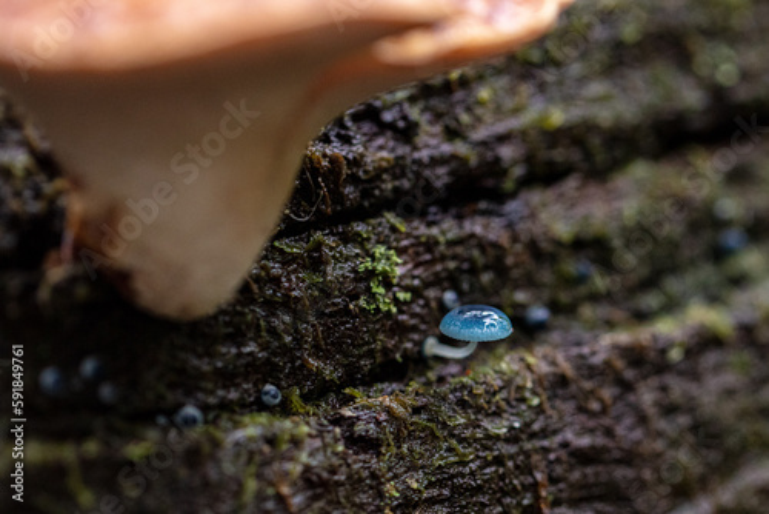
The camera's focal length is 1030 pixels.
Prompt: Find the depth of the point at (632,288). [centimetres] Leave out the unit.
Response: 13.8

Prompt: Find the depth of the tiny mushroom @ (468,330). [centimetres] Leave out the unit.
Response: 11.3

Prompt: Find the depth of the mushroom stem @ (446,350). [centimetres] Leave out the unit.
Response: 11.6

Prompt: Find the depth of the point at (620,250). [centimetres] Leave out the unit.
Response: 13.7

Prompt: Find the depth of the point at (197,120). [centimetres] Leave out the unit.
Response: 8.0

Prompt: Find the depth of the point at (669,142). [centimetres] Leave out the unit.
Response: 14.7

